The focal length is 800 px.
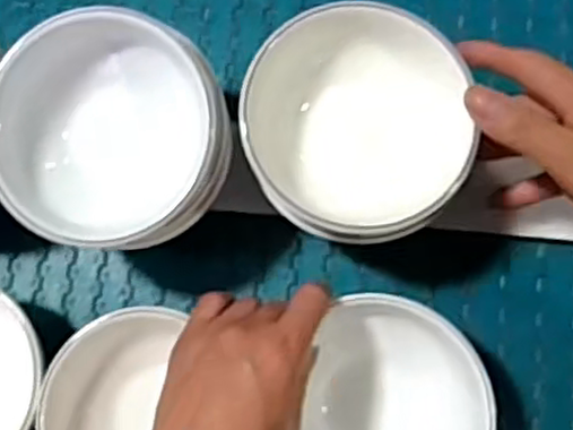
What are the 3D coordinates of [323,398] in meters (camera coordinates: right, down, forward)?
(0.019, 0.100, 0.446)

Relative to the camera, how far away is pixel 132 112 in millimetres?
438

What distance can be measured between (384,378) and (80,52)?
0.239 meters

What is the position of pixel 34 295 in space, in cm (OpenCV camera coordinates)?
(-15.7, 5.0, 48.4)

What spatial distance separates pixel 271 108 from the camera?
0.415 metres

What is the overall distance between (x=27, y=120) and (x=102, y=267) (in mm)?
114

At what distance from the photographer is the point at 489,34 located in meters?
0.493

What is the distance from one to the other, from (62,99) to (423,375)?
0.241 metres

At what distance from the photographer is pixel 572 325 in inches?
18.17

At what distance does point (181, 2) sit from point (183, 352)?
0.239 m

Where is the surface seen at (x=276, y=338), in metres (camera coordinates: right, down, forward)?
(-0.006, 0.057, 0.375)

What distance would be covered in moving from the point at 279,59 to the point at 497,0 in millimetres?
166

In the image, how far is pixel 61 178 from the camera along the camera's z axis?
430 mm

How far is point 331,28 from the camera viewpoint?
41.4 centimetres

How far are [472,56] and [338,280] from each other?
145 mm

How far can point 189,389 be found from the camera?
0.373 m

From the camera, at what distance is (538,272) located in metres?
0.468

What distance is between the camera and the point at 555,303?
46.4 centimetres
